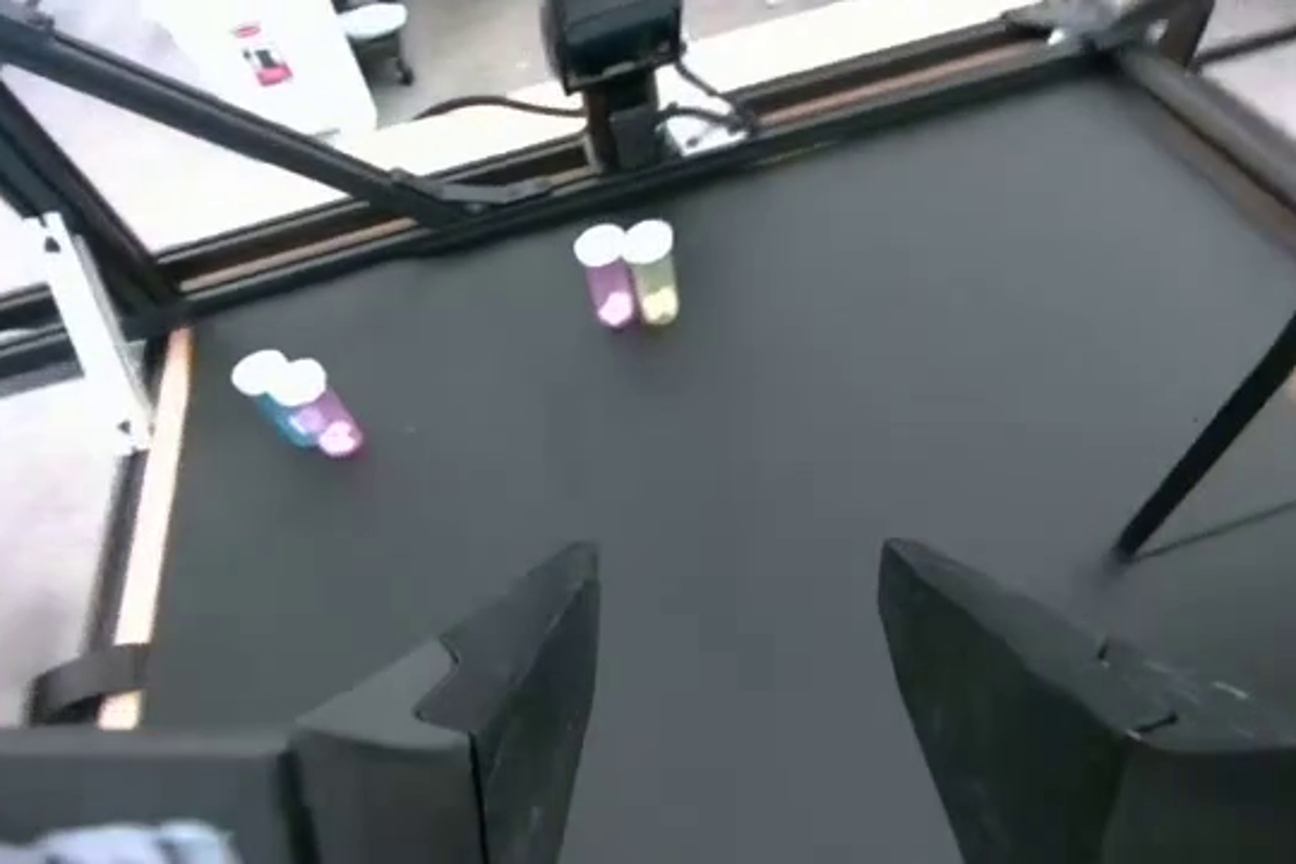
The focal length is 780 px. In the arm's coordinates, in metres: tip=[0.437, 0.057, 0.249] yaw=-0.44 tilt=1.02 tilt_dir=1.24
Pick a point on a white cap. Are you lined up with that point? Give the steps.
White cap: at (598, 243)
Spot straight below the gripper: below the picture
Gap right in the picture ≈ -0.083 m
Gap up in the picture ≈ 0.313 m
Picture right, in the arm's axes = (cos(yaw), sin(yaw)) = (cos(-0.44), sin(-0.44)) = (0.905, -0.426)
Picture up, in the arm's axes = (-sin(yaw), cos(yaw)) = (0.426, 0.905)
Move = gap right · picture right + gap up · picture up = -0.083 · (0.905, -0.426) + 0.313 · (0.426, 0.905) = (0.058, 0.319) m
Target = tip + move = (0.437, 0.057) + (0.058, 0.319) = (0.495, 0.376) m
Length of the move = √(0.058² + 0.319²) = 0.324 m
Lined up (within 0.02 m)? 0.324 ≥ 0.02, so no
